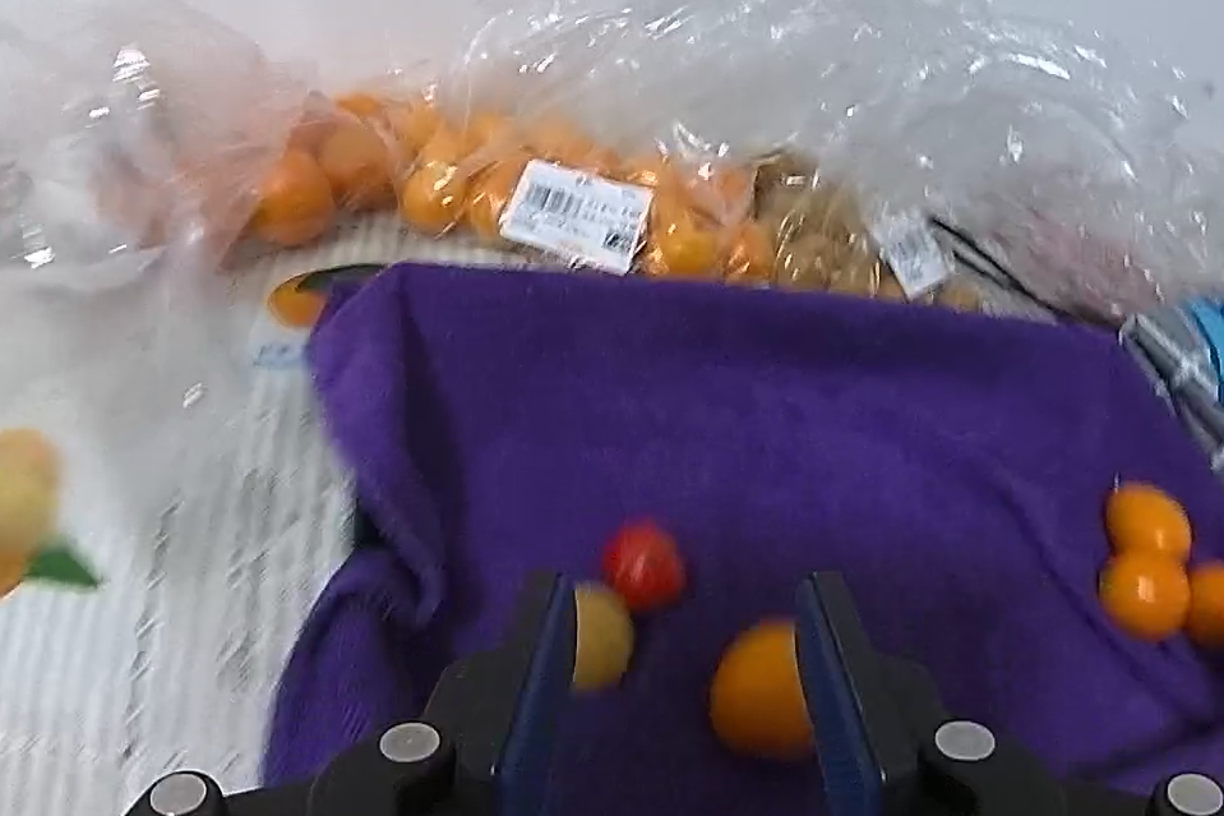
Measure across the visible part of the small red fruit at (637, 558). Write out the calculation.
True size ≈ 2.4 cm
Endpoints: (617, 534), (674, 601)
Size in pixels = √((674 − 617)² + (601 − 534)²) = 88 px
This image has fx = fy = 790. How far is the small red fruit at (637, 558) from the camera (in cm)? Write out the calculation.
Distance from the camera = focal length × true size / size in pixels = 790 × 2.4 / 88 = 21.5 cm
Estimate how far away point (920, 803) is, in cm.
7.3
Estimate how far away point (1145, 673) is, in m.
0.23
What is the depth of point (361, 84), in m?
0.34
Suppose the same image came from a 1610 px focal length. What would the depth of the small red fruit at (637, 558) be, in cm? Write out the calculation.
Distance from the camera = focal length × true size / size in pixels = 1610 × 2.4 / 88 = 43.9 cm
